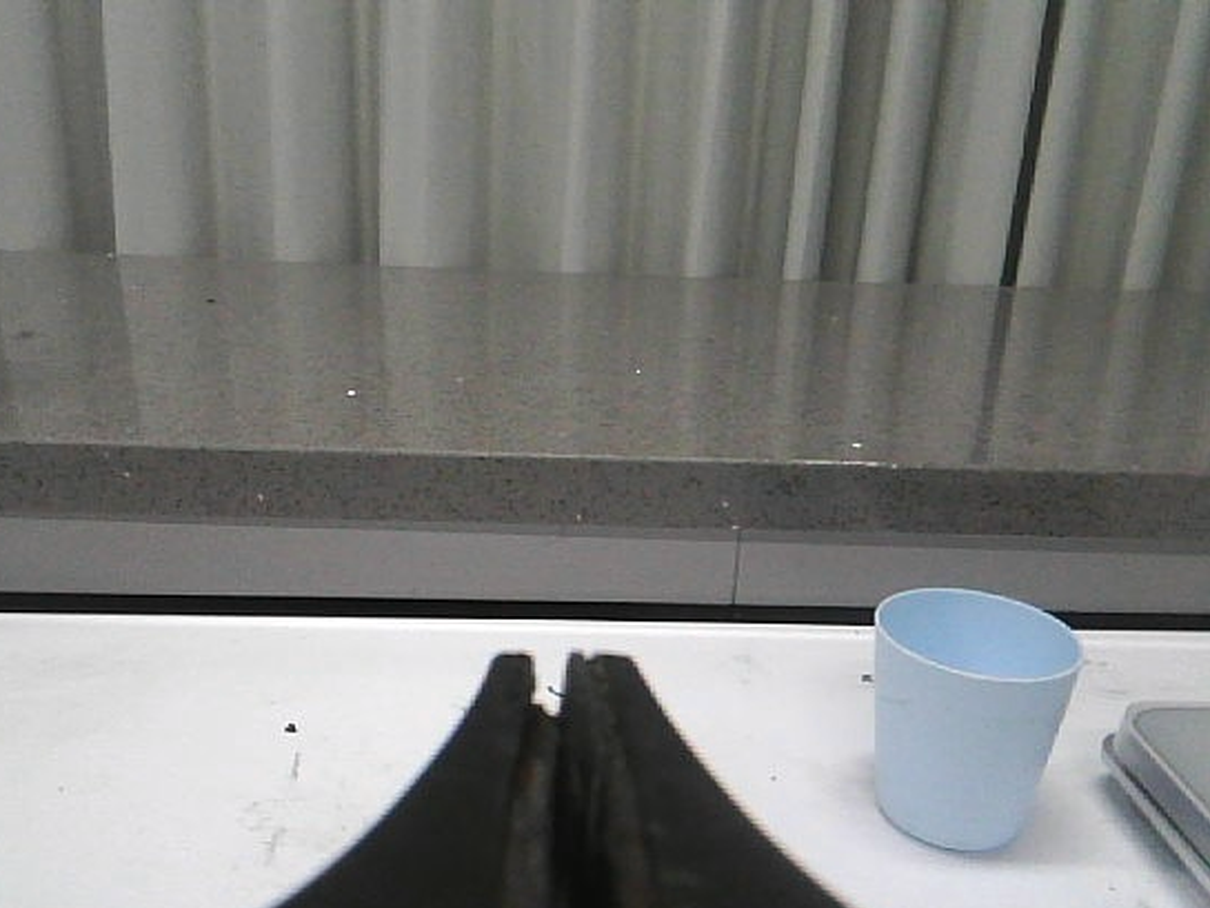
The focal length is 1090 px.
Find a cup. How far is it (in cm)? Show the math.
Position in the image: (969, 764)
Edge pixels: (979, 591), (979, 849)
Span in the image = 849 - 591 = 258 px
Actual span: about 10.3 cm
Distance from the camera = focal length * actual span / span in the image = 1090 * 10.3 / 258 = 43.5 cm
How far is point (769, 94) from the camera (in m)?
1.13
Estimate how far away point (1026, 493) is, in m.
0.58
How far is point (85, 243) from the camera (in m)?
1.15
